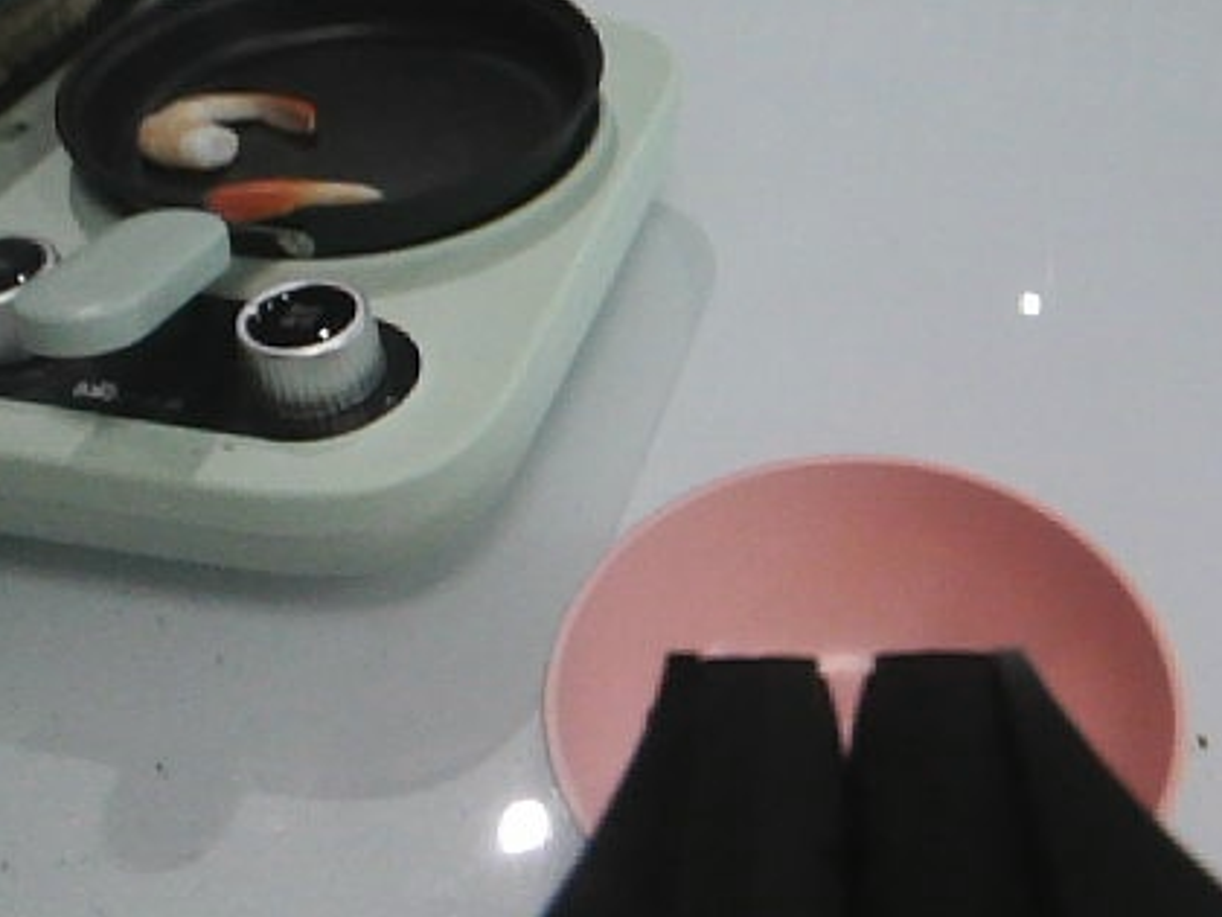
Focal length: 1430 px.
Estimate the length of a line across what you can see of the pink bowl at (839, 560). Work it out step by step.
Actual size ≈ 13.2 cm
Edges: (557, 648), (1156, 627)
Size in the image = √((1156 − 557)² + (648 − 627)²) = 599 px
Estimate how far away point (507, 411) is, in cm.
37.4
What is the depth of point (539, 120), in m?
0.487
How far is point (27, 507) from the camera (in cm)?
36.3
